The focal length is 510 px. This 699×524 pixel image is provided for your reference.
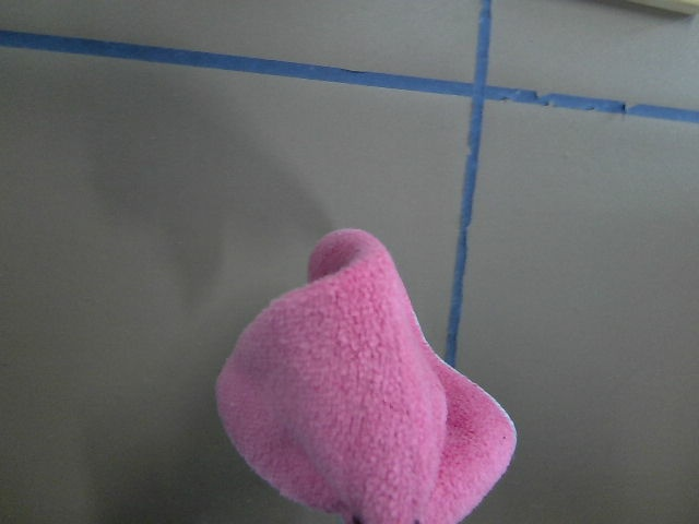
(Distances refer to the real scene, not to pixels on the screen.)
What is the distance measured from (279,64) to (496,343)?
267 millimetres

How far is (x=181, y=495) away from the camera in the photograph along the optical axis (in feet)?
1.221

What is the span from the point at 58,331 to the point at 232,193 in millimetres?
148

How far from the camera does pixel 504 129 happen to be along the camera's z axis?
386 mm

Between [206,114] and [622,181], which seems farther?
[622,181]

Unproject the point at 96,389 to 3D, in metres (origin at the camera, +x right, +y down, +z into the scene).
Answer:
(-0.175, 0.086, 0.350)

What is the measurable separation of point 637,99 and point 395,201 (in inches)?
8.51

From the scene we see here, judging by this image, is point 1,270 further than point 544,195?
No

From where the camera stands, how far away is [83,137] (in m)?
0.327

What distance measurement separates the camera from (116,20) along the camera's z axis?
1.056 feet

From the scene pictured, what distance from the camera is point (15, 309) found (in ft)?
1.090

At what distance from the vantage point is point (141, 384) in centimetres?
35.6

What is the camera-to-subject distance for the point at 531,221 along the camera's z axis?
1.315ft

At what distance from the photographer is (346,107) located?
0.359 meters

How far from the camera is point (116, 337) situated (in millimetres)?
348

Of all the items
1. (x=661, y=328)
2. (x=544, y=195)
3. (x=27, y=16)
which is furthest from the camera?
(x=661, y=328)

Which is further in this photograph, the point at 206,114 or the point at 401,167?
the point at 401,167

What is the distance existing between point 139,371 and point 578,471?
1.220 ft

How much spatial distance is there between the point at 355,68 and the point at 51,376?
0.297 meters

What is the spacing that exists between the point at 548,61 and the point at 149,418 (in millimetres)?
396

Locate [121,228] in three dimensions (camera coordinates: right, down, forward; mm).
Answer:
(-152, -24, 339)

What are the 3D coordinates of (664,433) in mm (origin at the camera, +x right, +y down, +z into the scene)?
(284, 153, 456)

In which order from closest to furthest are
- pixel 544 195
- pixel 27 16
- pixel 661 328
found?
pixel 27 16
pixel 544 195
pixel 661 328
